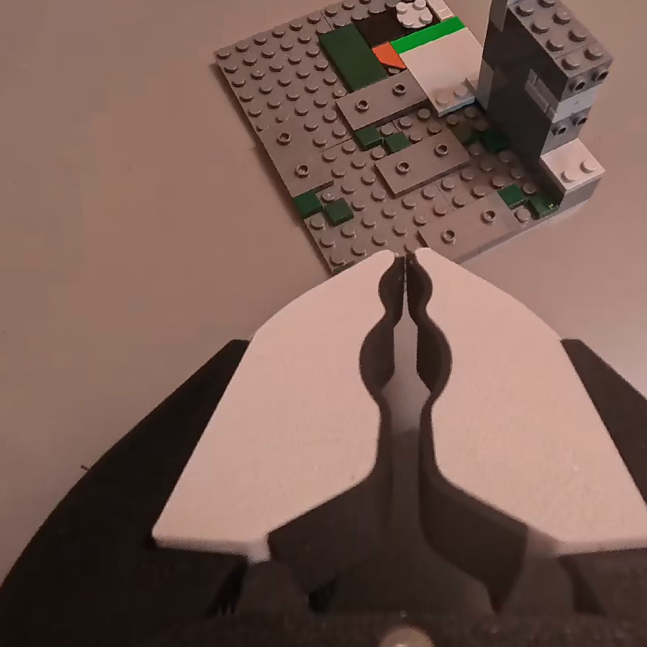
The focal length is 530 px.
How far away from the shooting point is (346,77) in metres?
0.202

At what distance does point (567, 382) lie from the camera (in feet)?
0.270

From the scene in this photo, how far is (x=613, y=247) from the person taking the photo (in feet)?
0.558

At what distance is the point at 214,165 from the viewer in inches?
8.11

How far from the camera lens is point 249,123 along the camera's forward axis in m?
0.206

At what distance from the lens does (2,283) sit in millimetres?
201

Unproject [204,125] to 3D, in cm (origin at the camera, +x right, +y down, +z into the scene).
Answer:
(-4.5, -7.9, 21.3)

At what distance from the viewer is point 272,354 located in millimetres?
96

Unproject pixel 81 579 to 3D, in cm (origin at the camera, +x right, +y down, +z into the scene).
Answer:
(-2.6, 2.8, 6.7)

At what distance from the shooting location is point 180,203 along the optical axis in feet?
0.662

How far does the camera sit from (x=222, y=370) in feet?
0.308
